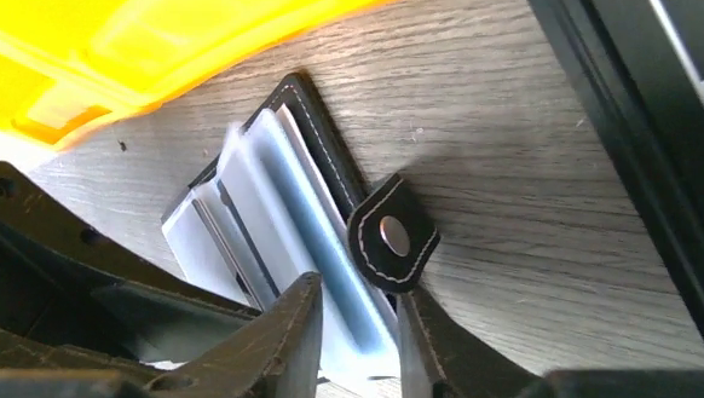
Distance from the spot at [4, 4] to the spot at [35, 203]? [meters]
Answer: About 0.072 meters.
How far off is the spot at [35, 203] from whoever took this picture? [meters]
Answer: 0.189 meters from the camera.
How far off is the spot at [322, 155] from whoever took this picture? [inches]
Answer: Maybe 6.3 inches.
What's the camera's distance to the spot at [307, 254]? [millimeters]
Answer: Maybe 171 millimeters.
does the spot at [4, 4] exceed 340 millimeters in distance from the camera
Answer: no
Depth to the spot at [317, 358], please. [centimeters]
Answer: Depth: 12.8 centimeters.
